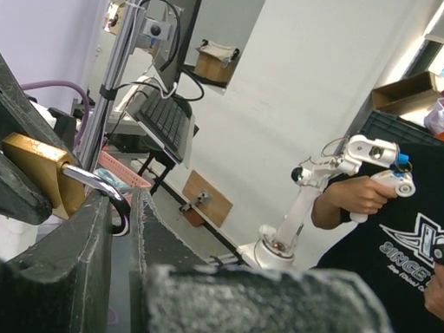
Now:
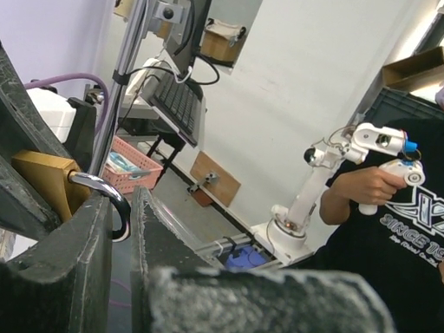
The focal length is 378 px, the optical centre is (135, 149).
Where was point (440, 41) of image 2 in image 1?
[428, 66]
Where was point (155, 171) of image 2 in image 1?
[143, 188]
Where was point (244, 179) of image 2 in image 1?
[235, 200]
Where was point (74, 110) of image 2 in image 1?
[54, 119]
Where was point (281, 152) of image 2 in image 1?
[272, 172]
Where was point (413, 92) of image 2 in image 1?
[402, 116]
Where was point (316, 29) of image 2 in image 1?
[308, 52]
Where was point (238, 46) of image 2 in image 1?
[232, 67]
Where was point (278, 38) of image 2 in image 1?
[271, 60]
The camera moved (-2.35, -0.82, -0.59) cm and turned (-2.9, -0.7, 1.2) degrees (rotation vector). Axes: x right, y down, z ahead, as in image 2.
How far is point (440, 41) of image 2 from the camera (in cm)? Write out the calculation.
Same point in image 1: (428, 66)
Lens distortion: too large to triangulate
Depth by eye ≈ 197.2 cm
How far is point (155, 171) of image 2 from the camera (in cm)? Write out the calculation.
Same point in image 1: (143, 188)
Lens distortion: small
Without the rotation = (143, 188) rotated by (2.9, 0.7, -1.2) degrees = (148, 169)
Shift in x = 148 - 155 = -7 px, too small to triangulate
Depth by eye ≈ 125.1 cm
